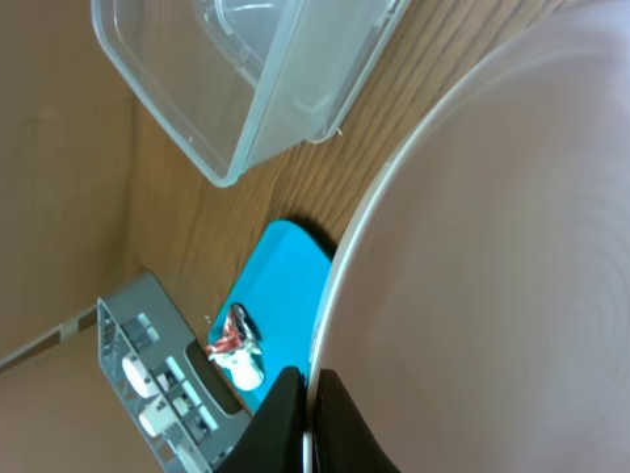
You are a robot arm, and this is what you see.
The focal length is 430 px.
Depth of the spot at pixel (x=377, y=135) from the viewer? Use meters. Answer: 0.317 meters
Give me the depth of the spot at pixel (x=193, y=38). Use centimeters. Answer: 37.2 centimeters
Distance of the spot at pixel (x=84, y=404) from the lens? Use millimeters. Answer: 1090 millimeters
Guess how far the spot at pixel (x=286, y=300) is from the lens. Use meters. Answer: 0.500 meters
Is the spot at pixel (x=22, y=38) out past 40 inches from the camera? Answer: no
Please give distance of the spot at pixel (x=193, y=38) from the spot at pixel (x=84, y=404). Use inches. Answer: 41.8 inches
